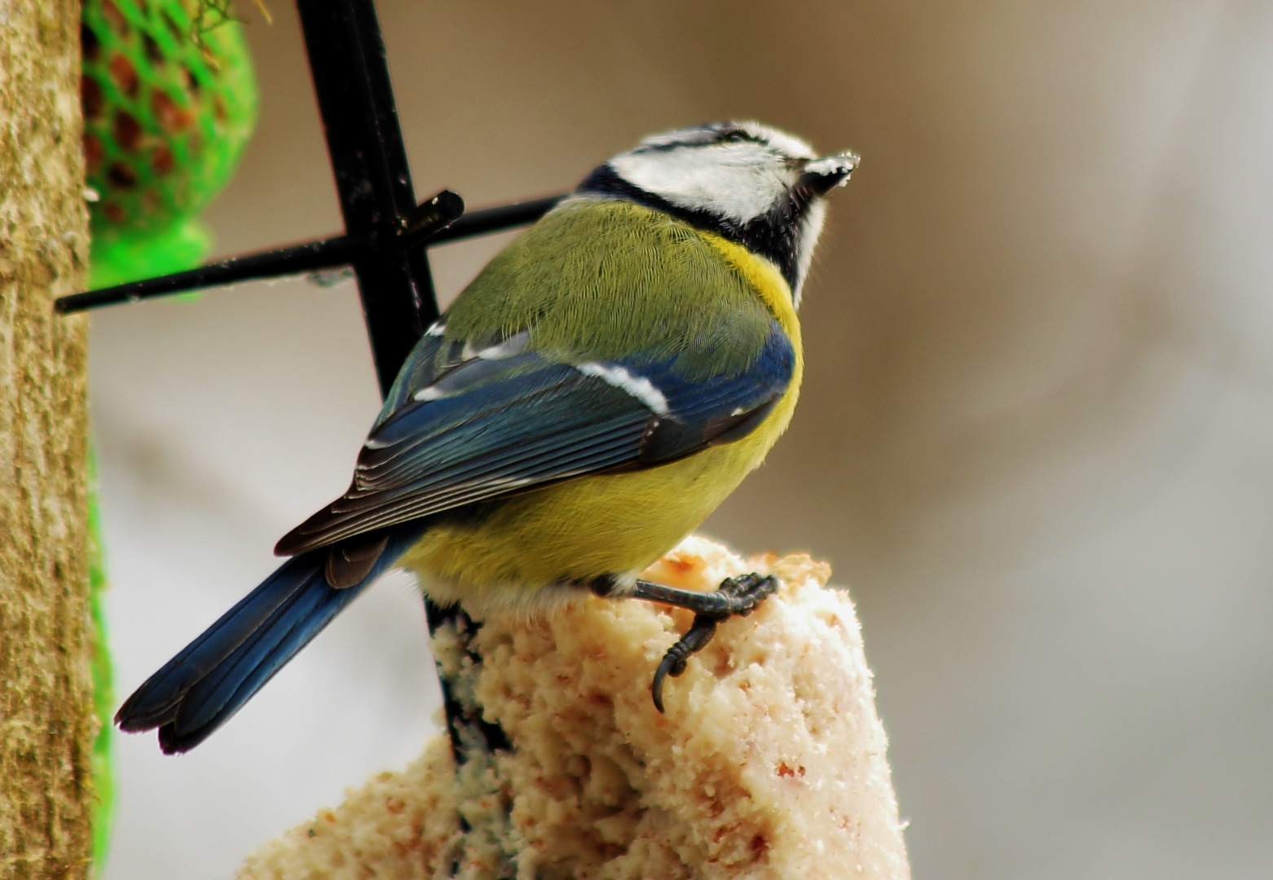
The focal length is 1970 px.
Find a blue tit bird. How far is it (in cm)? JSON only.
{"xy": [559, 418], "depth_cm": 24.4}
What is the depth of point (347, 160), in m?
0.22
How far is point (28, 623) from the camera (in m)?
0.22
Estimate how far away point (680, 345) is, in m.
0.26
